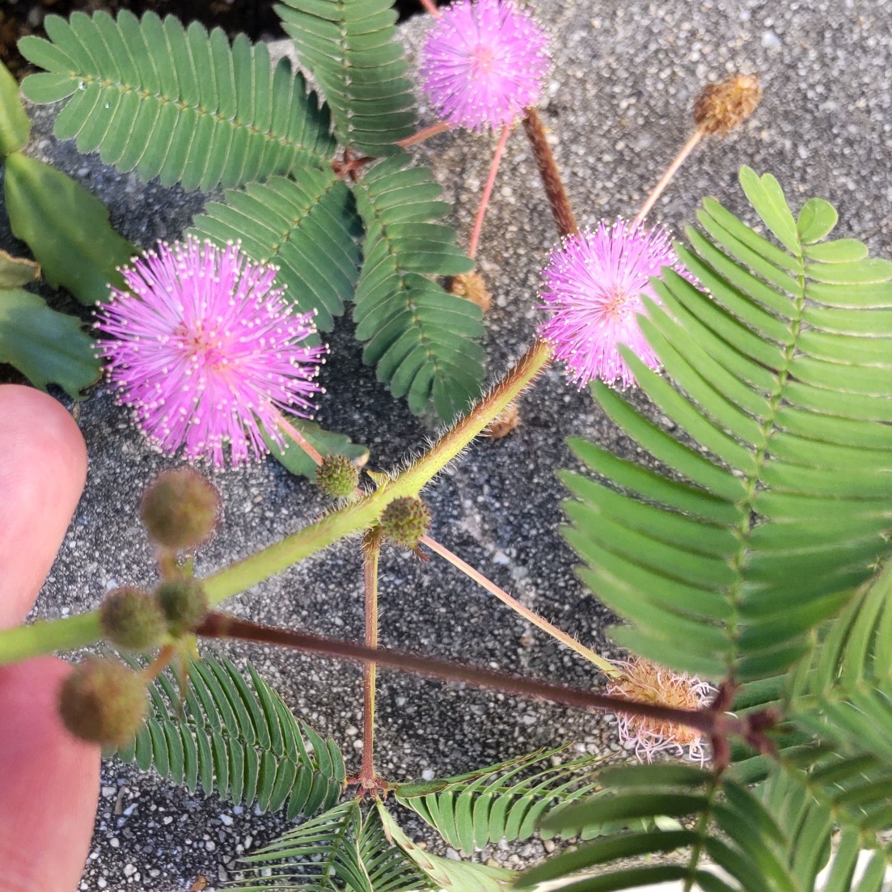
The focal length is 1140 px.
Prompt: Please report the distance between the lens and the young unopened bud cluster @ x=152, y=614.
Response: 7.8 centimetres

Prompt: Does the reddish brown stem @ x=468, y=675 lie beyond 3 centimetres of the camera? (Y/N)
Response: Y

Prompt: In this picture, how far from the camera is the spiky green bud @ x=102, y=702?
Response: 7.5 centimetres

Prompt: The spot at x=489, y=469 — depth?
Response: 13.6 centimetres

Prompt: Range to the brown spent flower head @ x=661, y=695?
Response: 11.9 centimetres

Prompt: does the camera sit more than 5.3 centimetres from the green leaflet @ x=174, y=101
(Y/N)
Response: Y

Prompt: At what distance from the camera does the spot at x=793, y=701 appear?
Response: 8.2 centimetres

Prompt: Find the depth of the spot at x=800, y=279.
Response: 9.0 centimetres

